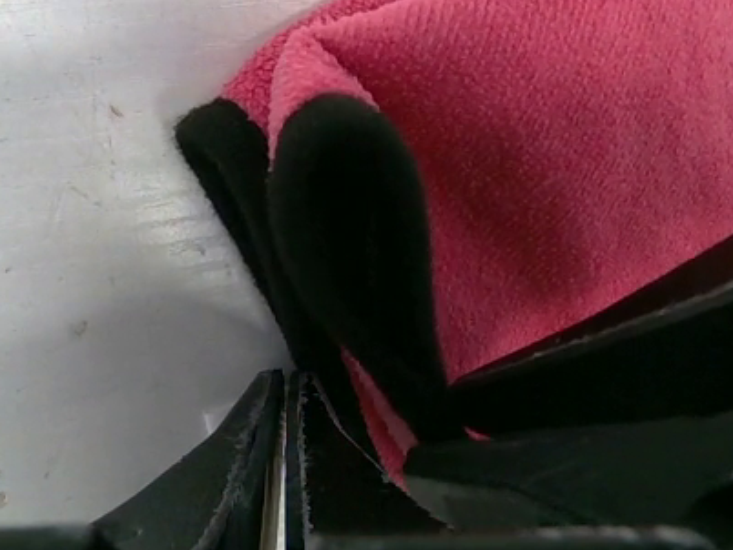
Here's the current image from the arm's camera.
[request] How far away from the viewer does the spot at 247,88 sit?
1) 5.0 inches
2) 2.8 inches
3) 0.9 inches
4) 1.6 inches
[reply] 1
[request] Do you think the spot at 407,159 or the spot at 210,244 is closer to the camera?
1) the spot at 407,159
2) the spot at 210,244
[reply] 1
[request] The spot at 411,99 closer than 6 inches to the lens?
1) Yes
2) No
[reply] 1
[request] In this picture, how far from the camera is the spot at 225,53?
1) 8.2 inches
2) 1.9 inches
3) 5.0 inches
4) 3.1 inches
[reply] 3
